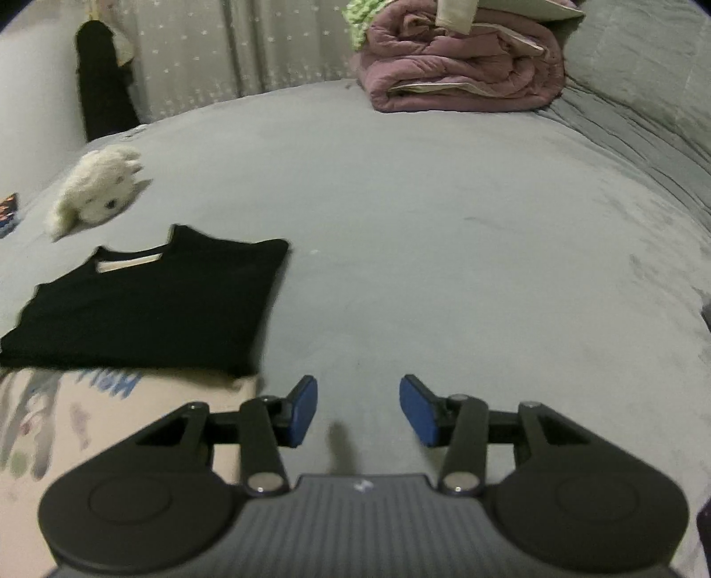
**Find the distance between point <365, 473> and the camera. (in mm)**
Around 157 mm.

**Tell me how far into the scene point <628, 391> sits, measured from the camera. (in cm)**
Around 16.5 cm.

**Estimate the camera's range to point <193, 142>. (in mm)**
Around 657 mm.

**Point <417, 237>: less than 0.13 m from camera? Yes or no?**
No.

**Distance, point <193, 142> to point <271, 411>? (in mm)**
Around 808 mm.

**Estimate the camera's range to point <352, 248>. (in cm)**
Around 29.1 cm.

